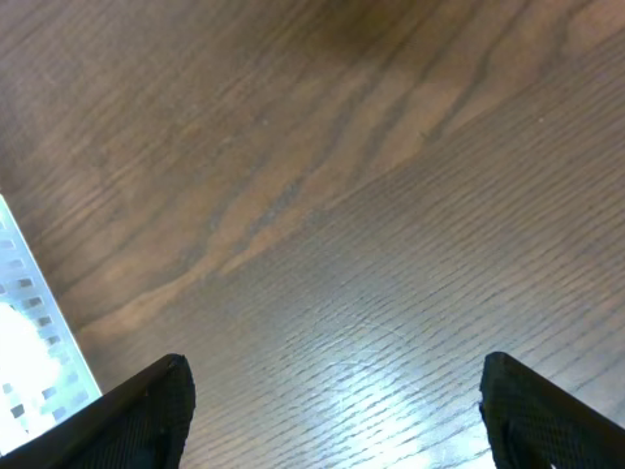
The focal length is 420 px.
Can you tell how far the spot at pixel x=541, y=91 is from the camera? The depth is 20.7 cm.
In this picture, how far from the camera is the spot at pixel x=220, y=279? 25.9 cm, roughly.
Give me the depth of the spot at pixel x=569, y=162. About 20.8 cm.
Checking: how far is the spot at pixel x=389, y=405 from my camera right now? Roughly 24.5 cm.
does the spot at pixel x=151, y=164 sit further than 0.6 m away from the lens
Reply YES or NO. NO.
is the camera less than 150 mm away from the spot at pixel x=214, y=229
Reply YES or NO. NO.
